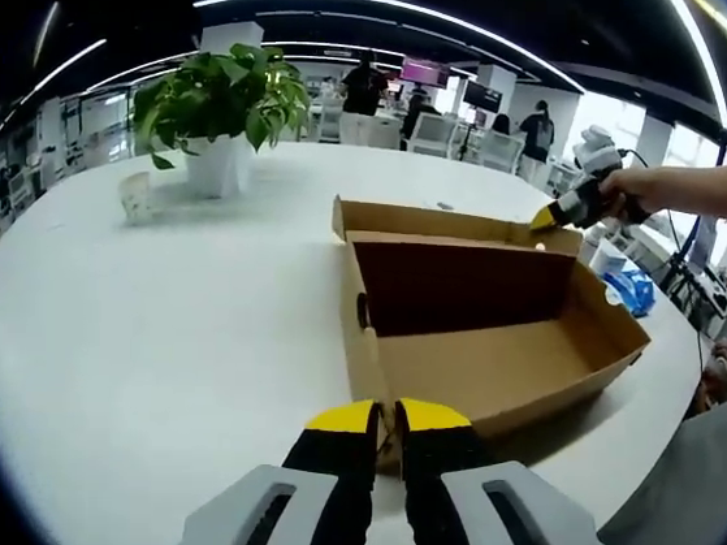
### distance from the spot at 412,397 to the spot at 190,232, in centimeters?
39.4 cm.

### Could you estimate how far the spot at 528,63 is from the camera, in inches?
146.0 in.

